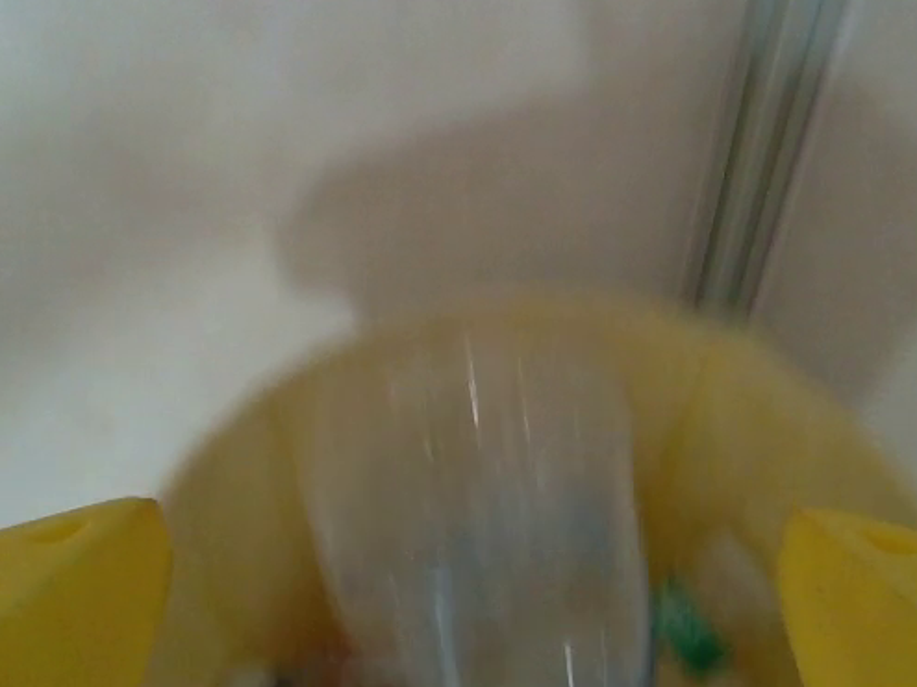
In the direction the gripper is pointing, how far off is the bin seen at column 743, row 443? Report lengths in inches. 6.3
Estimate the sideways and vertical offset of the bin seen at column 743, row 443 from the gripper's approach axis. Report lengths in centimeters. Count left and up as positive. [-10.5, -11.3]
